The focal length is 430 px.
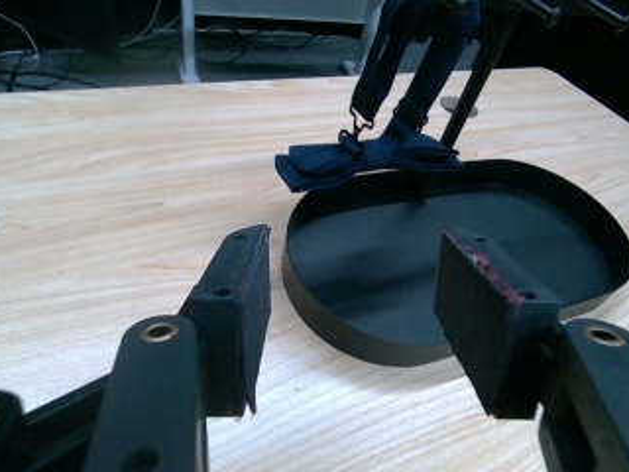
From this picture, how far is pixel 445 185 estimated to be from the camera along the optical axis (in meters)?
0.397

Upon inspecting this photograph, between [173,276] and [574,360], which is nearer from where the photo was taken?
[574,360]

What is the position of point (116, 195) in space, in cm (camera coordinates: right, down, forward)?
(-15.2, -3.1, 32.5)

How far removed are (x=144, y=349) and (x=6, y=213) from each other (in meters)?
0.303

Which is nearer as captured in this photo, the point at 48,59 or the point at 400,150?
the point at 400,150

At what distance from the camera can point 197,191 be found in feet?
1.126

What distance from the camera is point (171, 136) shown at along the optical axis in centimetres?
38.5

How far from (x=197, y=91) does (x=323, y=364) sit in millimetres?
320

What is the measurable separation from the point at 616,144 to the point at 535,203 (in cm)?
21.9

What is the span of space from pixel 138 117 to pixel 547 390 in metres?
0.409

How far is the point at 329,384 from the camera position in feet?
0.835

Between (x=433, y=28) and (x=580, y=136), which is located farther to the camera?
(x=580, y=136)

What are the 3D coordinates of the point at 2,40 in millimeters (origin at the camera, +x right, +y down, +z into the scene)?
(-1101, -691, 1479)

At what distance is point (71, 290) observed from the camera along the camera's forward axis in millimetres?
265

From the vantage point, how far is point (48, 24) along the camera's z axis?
1.411 m

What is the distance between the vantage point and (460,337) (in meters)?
0.089

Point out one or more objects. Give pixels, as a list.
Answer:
- bow tie (358, 156)

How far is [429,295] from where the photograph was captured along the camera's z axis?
310 mm
